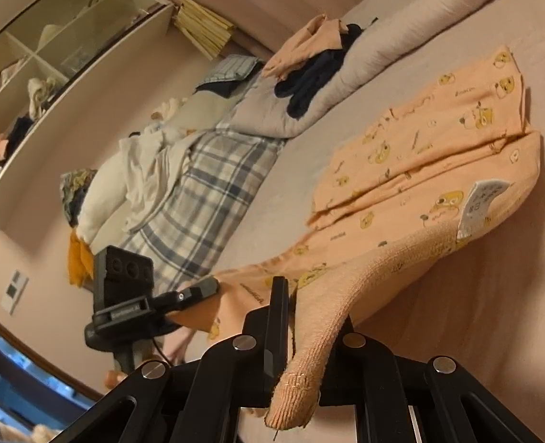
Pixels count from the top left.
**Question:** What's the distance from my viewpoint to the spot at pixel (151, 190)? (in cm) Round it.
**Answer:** 101cm

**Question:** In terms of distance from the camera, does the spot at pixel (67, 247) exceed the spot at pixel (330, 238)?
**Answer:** yep

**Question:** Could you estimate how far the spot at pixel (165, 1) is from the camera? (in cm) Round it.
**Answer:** 135cm

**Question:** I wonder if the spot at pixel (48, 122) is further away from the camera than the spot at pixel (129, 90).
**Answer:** nope

